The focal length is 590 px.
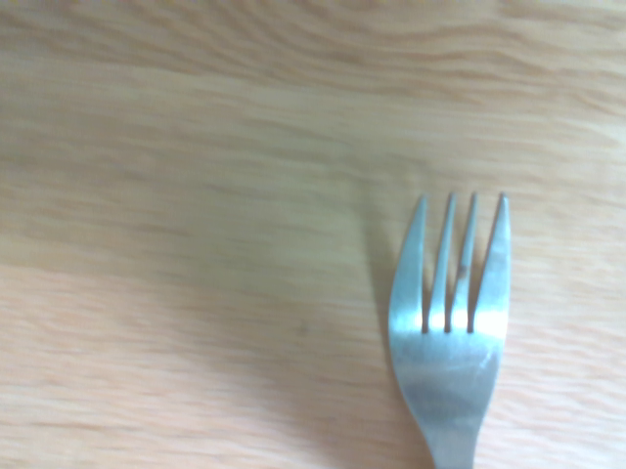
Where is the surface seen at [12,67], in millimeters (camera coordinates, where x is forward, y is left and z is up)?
(139, 70, 38)

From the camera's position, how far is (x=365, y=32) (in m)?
0.142

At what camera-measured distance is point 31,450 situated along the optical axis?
14.2cm

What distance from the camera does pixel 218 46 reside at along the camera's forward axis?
14.1 cm

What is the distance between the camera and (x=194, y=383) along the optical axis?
0.143 meters

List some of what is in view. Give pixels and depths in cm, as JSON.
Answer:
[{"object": "fork", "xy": [449, 333], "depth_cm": 14.1}]

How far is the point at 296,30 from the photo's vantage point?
5.56 inches

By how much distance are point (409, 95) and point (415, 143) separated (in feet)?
0.038

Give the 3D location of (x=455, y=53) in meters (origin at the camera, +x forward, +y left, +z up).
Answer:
(0.142, -0.034, 0.042)

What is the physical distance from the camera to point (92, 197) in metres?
0.141

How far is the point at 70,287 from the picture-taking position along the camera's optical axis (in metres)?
0.141

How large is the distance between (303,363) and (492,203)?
0.060 metres

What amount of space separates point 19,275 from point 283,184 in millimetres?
66

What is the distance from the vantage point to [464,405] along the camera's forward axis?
13.9 cm
